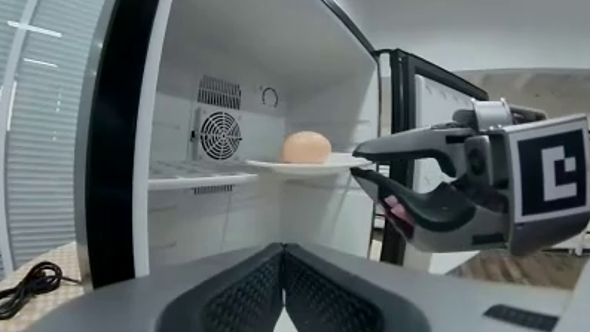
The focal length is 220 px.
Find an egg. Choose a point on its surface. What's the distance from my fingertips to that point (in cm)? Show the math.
Where the fingertips would meet: pixel (289, 239), depth ≈ 11.0 cm
Egg: pixel (303, 146), depth ≈ 24.4 cm
Forward = object depth − fingertip depth = 24.4 − 11.0 = 13.4 cm
Right of the fingertips ≈ 2.4 cm
Down from the fingertips ≈ -4.2 cm
Total distance = √(forward² + right² + down²) = √(13.4² + 2.4² + (-4.2)²) = 14.2 cm
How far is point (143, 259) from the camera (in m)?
0.101
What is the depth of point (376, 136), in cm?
37.4
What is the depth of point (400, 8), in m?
2.580
